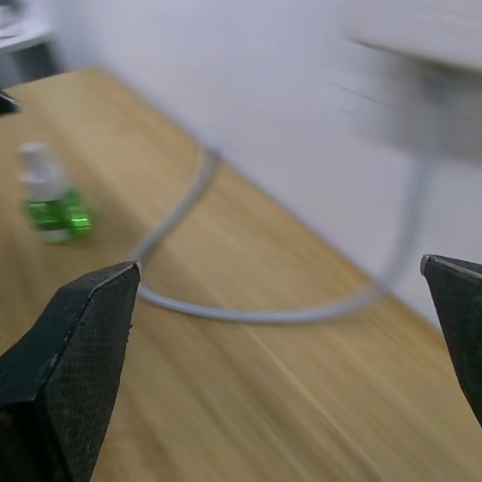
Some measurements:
Input: Which horizontal direction must the white cap located at <43, 179> itself travel to be centred in the picture?
Output: Right.
Input: Is the width of the small green bottle too great for fingers that open to 6 cm? (yes/no)
Output: No.
Input: where is the small green bottle located at <57, 211> relative to the white cap located at <43, 179> in camera left/right, up/down, forward/back terms?
Output: 0.7 cm to the right, 2.4 cm down and 0.8 cm forward.
